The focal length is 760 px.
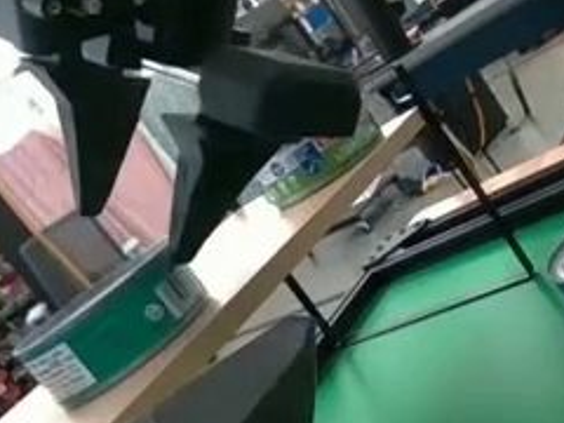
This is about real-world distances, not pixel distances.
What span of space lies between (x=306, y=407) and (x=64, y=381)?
26.5 cm

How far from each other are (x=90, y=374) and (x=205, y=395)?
0.268 meters

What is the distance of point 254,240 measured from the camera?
1.435ft

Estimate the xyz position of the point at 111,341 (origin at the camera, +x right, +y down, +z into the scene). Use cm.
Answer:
(-6.9, 5.4, 33.1)

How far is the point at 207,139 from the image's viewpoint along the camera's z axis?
0.309m

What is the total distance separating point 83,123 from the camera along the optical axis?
0.373 m

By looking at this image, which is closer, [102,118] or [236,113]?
[236,113]

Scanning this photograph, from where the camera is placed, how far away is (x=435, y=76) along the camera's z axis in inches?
39.06

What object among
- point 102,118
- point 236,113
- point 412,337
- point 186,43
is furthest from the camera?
point 412,337

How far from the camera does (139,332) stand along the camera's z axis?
0.330 m

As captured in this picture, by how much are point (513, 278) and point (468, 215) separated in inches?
6.36

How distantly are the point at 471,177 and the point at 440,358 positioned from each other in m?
0.126

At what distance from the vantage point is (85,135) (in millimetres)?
376

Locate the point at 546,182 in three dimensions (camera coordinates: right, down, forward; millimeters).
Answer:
(230, -26, 637)

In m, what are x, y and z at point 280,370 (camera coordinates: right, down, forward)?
(0.000, 0.018, 0.086)

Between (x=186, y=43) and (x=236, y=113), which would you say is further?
(x=186, y=43)

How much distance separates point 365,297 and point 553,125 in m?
2.820

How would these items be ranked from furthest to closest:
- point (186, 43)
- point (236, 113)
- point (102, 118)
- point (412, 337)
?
point (412, 337), point (102, 118), point (186, 43), point (236, 113)

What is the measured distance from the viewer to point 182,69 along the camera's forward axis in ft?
1.090

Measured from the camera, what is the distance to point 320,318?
66.4cm

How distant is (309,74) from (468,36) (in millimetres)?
713

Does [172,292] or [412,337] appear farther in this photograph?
[412,337]

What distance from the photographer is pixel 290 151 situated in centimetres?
45.1
